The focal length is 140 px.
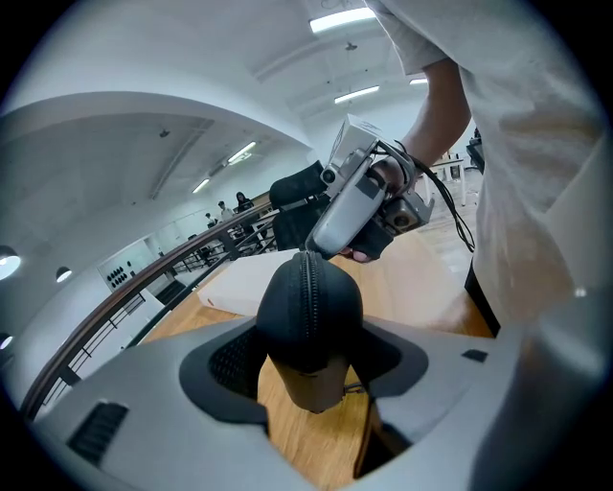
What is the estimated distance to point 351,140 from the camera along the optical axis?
13.7 centimetres

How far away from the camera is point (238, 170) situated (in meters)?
4.731

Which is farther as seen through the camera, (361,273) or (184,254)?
(184,254)

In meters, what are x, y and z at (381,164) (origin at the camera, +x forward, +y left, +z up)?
(0.136, -0.082, 0.088)

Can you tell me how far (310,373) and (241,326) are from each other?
2.19 inches

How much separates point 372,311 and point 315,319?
0.214 m

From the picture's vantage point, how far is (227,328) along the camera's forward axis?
0.078 metres

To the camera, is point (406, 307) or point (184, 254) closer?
point (406, 307)

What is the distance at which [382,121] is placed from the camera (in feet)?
9.844

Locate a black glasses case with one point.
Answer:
(309, 308)

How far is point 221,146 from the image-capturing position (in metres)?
3.534

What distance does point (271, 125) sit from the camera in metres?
2.141

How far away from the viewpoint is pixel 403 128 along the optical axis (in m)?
2.881

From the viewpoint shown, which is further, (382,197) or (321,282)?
(382,197)

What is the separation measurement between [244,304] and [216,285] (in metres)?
0.183

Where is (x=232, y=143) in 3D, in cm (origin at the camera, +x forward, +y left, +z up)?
(367.5, 228.3, 317.0)

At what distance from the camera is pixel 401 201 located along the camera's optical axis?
14.3 cm

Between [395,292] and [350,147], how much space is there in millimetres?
265
